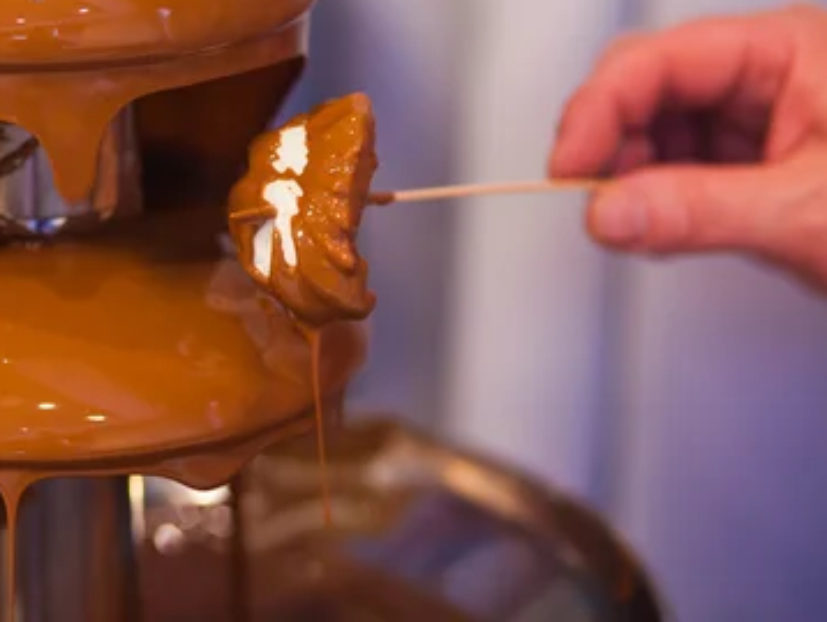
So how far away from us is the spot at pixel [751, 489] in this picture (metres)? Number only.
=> 0.968
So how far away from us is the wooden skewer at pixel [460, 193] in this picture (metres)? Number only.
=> 0.700
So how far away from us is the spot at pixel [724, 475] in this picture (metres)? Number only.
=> 0.968
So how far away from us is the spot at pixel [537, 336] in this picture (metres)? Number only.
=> 0.955
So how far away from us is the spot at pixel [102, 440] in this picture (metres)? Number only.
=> 0.599
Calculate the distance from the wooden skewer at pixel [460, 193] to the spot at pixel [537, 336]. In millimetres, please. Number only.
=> 268
